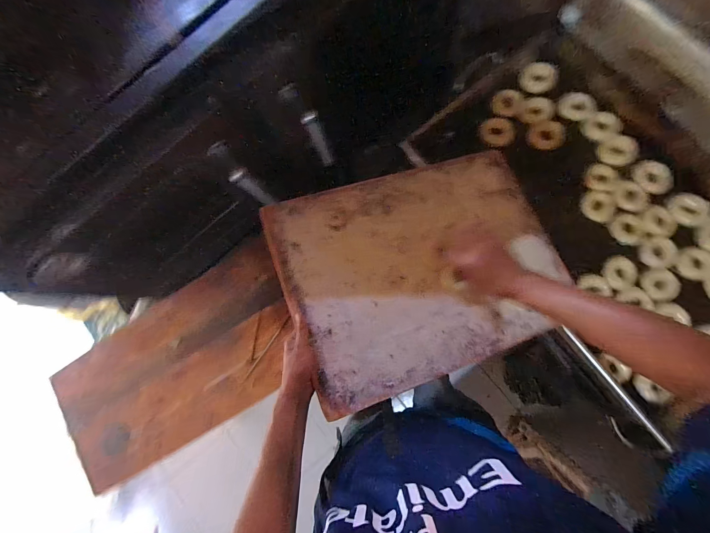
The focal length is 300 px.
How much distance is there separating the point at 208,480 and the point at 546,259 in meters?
2.059

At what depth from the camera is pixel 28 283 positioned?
68.9cm

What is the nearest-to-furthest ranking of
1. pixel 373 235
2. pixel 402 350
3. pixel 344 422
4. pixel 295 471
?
1. pixel 295 471
2. pixel 402 350
3. pixel 373 235
4. pixel 344 422

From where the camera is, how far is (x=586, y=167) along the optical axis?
29.38 inches

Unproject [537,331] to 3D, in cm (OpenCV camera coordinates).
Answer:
(36.5, 13.0, 60.2)

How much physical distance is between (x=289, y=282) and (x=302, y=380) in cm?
18.2

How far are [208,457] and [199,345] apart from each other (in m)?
1.159

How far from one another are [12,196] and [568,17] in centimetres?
120.1

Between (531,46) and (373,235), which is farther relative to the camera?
(531,46)

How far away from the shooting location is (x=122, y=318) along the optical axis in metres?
1.526

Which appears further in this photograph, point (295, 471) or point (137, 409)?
point (137, 409)

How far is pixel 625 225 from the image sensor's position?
736mm

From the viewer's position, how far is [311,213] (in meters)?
0.642

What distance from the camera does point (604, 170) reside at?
0.744 metres

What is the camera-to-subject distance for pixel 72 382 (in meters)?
0.985

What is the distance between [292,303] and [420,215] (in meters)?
0.335

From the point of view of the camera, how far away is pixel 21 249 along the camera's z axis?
63.6 cm

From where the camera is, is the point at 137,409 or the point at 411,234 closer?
the point at 411,234

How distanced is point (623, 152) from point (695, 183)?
16.3cm

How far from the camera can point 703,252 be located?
0.702 meters

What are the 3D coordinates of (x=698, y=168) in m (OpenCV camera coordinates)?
(0.799, -0.228, 0.700)

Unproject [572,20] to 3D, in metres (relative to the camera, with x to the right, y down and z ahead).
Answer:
(0.512, -0.580, 0.709)

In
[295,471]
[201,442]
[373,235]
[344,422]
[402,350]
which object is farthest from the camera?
[201,442]
